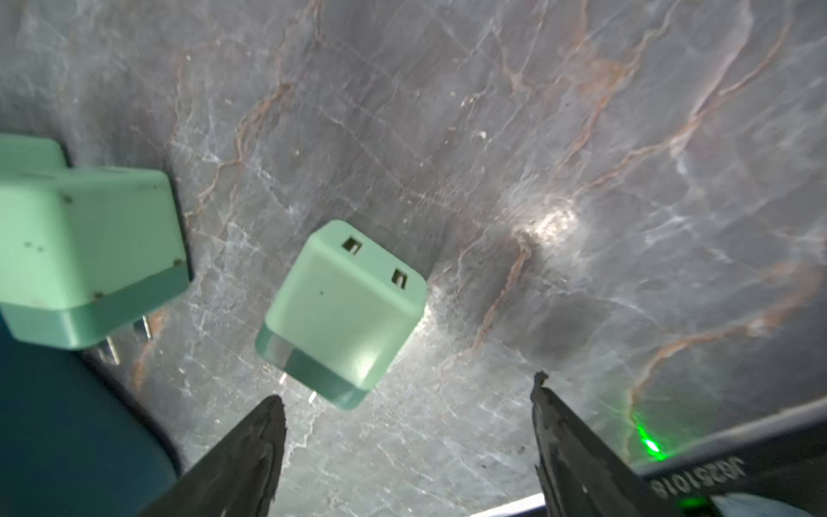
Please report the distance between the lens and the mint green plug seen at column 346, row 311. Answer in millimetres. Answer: approx. 86 millimeters
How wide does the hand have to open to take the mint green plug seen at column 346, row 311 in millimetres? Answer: approx. 39 millimeters
